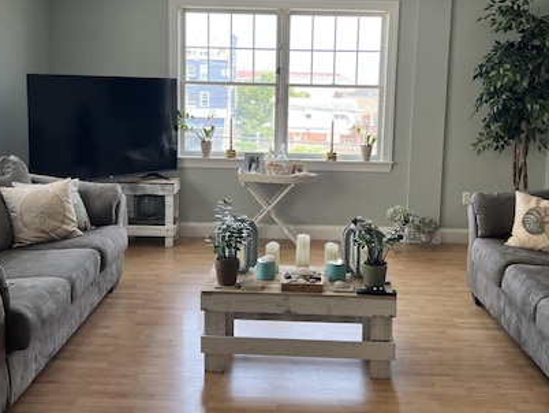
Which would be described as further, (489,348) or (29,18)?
(29,18)

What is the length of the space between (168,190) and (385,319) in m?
2.79

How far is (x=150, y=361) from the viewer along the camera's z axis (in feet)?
10.9

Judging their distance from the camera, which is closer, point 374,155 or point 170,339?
point 170,339

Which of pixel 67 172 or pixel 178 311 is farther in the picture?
pixel 67 172

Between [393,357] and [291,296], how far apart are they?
0.58 m

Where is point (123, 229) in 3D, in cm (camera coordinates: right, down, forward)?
(-101, 15, 439)

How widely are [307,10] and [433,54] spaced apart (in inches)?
45.9

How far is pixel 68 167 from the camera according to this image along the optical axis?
5.07 meters

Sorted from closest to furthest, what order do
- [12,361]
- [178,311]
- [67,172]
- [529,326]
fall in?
[12,361] < [529,326] < [178,311] < [67,172]

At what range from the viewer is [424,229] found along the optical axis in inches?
223

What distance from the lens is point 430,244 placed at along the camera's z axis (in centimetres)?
574

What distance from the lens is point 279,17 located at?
18.5 feet

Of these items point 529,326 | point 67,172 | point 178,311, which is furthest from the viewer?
point 67,172

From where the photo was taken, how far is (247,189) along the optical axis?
5.73 m

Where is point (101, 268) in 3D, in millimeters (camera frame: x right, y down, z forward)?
(-1007, 359, 3836)

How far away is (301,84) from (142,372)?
3.28m

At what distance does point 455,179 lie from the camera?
5.76 metres

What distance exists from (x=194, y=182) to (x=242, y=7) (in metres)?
1.61

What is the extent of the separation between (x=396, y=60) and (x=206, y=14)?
5.69 ft

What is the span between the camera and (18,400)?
9.56 feet

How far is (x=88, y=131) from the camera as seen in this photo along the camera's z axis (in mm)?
5148

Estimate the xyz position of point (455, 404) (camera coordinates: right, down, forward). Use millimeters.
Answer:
(810, 879, 2945)
